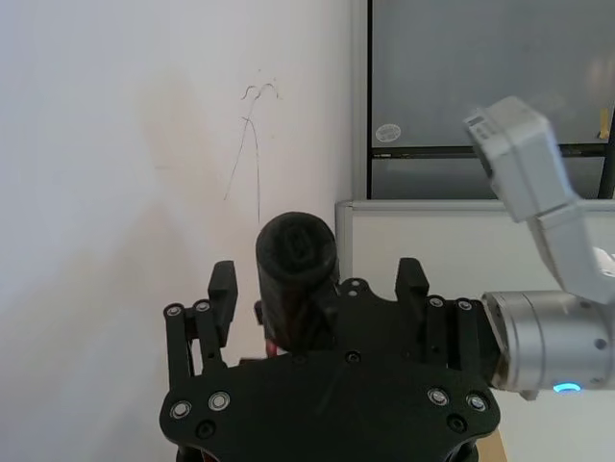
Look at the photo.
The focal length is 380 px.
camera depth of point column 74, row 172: 19.8 centimetres
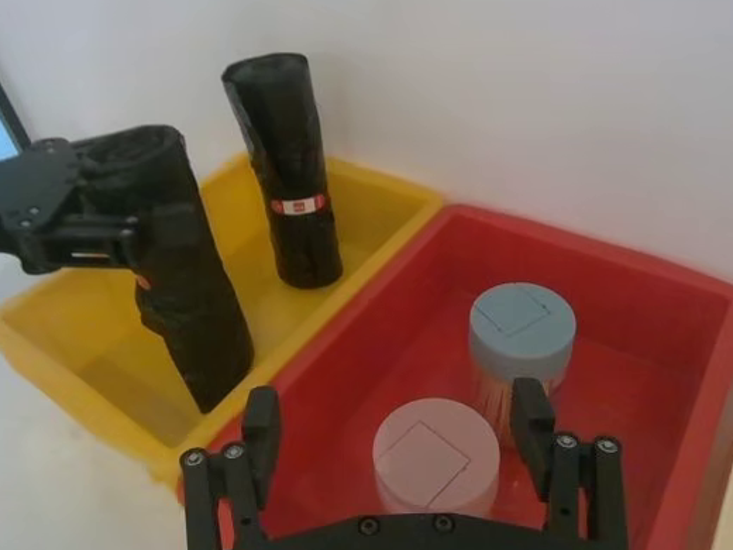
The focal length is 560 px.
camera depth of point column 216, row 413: 25.1 centimetres
